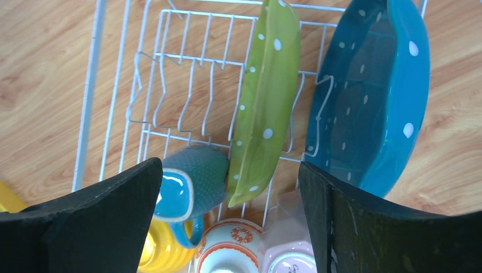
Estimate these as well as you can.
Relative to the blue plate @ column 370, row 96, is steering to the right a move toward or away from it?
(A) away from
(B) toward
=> B
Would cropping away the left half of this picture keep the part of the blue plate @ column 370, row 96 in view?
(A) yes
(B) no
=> A
